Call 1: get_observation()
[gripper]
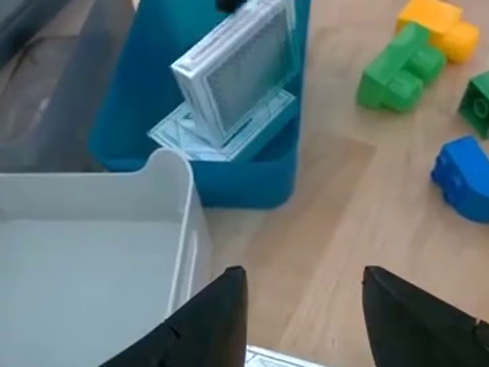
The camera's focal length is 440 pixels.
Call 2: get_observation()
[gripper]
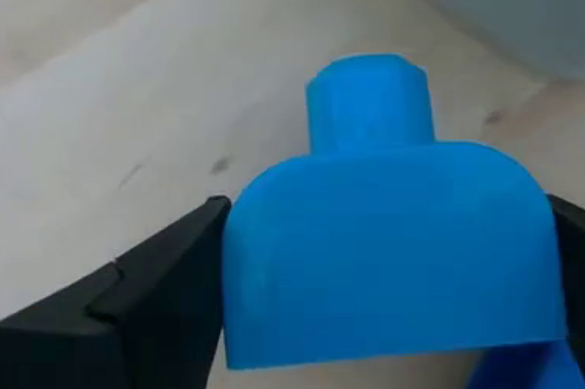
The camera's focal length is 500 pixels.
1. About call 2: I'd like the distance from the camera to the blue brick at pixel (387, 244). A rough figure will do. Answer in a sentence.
The estimated depth of the blue brick at pixel (387, 244) from the camera is 9 cm.
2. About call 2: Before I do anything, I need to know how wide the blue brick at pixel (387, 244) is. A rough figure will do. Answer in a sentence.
The true width of the blue brick at pixel (387, 244) is 6 cm.
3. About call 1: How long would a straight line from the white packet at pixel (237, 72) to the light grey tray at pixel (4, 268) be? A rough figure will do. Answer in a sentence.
The direct distance between the white packet at pixel (237, 72) and the light grey tray at pixel (4, 268) works out to 21 cm.
